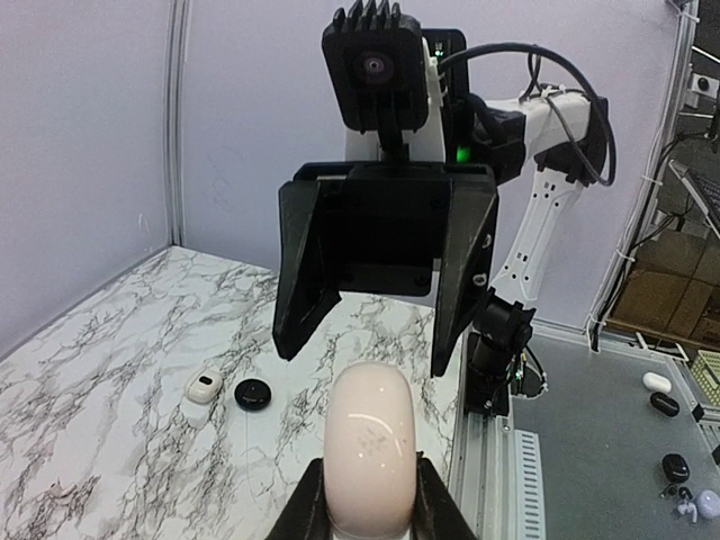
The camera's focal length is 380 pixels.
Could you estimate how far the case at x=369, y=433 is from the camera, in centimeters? 7.5 centimeters
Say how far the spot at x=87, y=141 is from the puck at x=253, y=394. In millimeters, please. 572 millimeters
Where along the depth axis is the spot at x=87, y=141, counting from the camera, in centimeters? 55.8 centimeters
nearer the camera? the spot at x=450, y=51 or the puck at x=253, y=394 the spot at x=450, y=51
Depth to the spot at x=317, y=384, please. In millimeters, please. 531 millimeters
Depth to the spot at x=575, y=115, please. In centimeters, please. 36.2 centimeters
